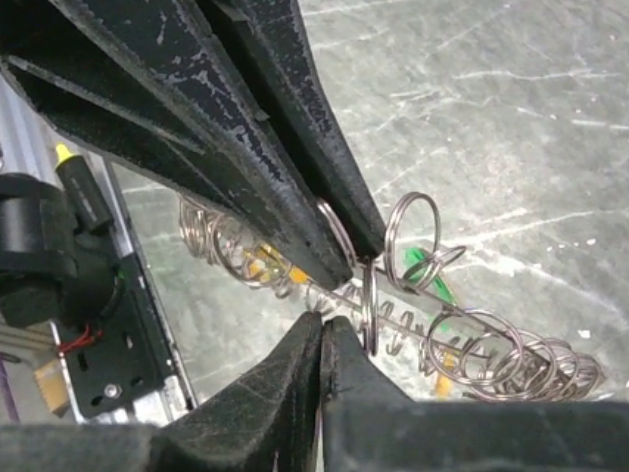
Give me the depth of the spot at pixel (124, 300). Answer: 19.0 in
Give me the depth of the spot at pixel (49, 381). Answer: 19.2 in
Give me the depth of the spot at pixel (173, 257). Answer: 19.5 in
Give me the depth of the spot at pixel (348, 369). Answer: 4.1 in
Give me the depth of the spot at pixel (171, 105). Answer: 3.8 in
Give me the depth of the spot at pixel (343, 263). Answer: 4.8 in
